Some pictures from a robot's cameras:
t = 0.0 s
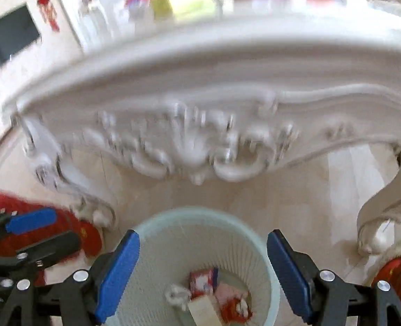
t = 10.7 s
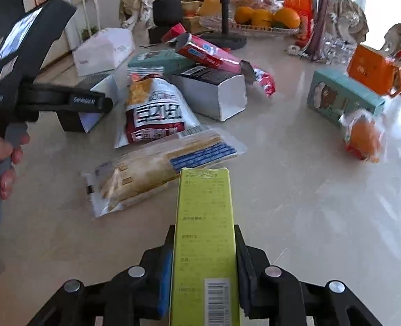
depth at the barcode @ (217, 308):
73 millimeters.
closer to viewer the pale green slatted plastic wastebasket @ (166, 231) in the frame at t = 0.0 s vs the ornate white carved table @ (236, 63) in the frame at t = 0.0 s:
The ornate white carved table.
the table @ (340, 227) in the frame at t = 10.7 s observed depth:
125 millimeters.
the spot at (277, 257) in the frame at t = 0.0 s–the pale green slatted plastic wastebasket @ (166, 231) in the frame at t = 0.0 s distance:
270 millimeters.
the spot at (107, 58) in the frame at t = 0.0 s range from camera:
160 millimeters.
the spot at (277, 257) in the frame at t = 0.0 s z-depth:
93 millimeters.
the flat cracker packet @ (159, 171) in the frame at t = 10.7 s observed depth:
143 millimeters.
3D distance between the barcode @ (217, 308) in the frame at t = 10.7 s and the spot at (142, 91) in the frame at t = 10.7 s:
176 millimeters.
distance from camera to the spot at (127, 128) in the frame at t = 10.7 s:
180 millimeters.
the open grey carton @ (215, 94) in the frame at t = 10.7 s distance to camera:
195 millimeters.
